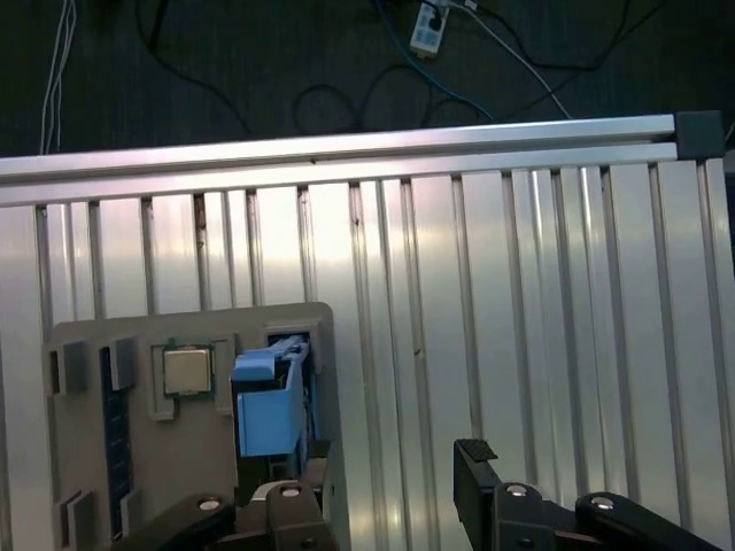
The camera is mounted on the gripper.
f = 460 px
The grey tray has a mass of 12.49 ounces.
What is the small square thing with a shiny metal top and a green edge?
It looks like a computer processor chip.
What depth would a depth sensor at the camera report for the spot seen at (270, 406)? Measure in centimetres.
18.7
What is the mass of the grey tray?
The grey tray has a mass of 12.49 ounces.
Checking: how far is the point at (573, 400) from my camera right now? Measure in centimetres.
35.6
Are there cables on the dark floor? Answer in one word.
Yes
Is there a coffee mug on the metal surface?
No, there is no coffee mug on the metal surface.
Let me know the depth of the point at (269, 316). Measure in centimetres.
33.9
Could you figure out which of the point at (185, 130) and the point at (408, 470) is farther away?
point at (185, 130)
